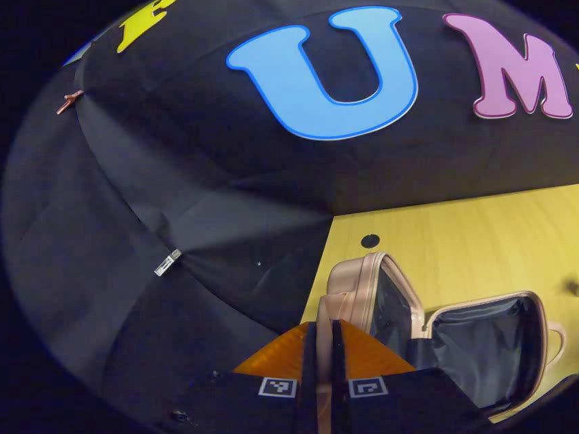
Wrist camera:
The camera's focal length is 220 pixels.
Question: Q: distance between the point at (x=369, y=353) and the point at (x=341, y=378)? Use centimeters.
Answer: ~2.8 centimeters

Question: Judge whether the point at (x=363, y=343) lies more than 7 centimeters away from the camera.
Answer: Yep

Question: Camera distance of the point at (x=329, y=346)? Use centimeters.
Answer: ~10.9 centimeters

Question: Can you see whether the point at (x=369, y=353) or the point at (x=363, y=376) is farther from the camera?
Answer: The point at (x=369, y=353)

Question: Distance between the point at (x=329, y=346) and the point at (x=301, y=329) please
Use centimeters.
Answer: ~2.6 centimeters

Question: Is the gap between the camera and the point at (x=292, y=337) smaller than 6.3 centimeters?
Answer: Nope

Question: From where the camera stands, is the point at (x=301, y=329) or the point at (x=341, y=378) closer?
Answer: The point at (x=341, y=378)

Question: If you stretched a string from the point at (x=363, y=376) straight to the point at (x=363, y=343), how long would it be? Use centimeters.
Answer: ~3.4 centimeters

